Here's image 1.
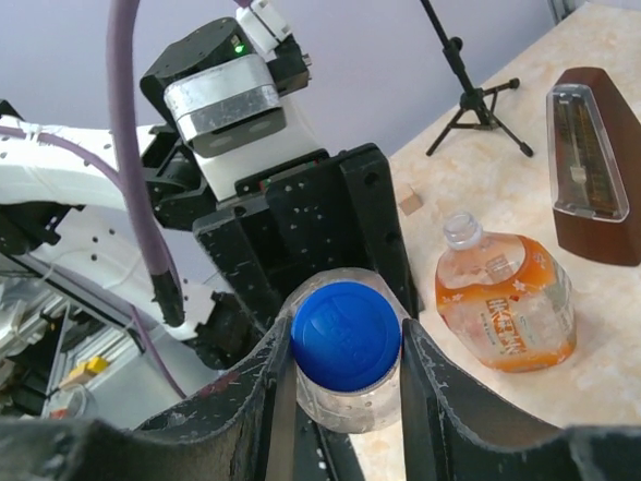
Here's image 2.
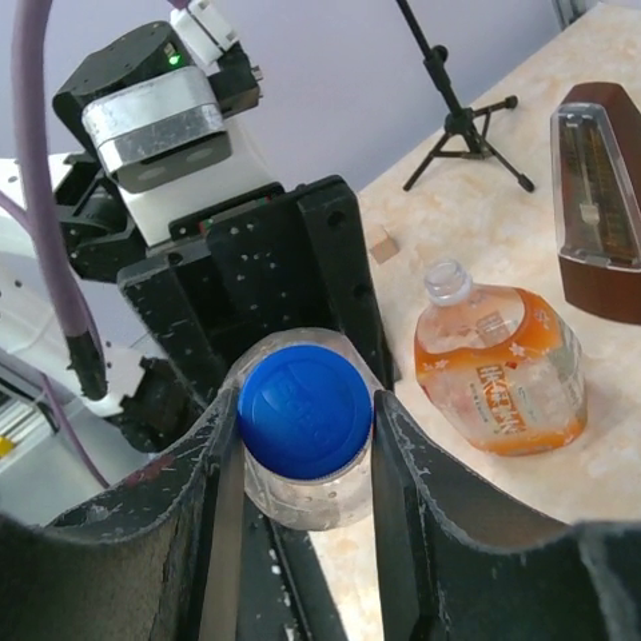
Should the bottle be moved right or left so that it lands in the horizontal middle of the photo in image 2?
left

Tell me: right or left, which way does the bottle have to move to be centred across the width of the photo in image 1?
left

